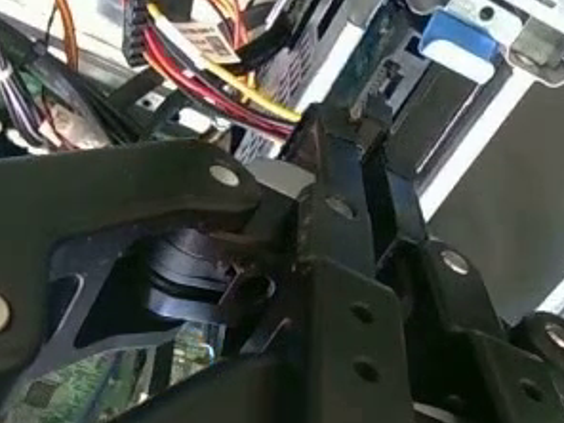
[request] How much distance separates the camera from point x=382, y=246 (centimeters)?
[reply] The camera is 13.2 cm from point x=382, y=246.
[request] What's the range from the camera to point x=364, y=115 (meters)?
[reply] 0.155 m, roughly.
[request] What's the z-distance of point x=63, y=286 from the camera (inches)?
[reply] 3.7 in from the camera.
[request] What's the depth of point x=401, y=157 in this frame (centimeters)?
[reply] 15.2 cm, roughly.
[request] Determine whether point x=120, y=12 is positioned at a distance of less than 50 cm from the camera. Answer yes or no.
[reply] yes
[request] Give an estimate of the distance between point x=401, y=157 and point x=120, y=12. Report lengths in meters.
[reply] I'd say 0.209 m.
